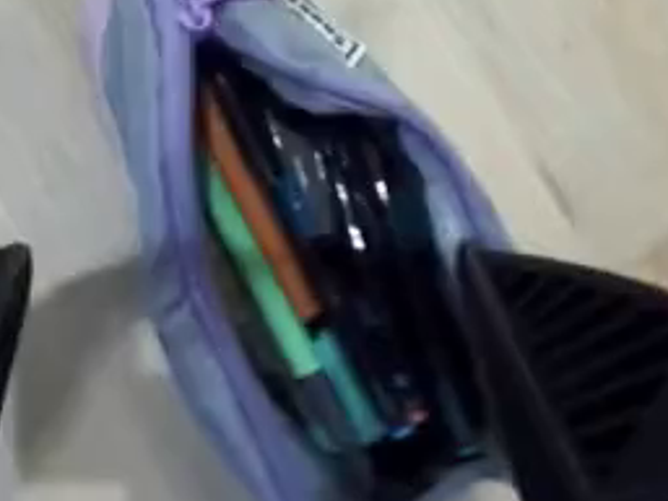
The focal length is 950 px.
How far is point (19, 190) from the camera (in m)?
0.355
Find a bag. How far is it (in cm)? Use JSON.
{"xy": [211, 32], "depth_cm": 27.0}
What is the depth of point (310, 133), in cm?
28.0
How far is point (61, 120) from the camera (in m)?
0.356
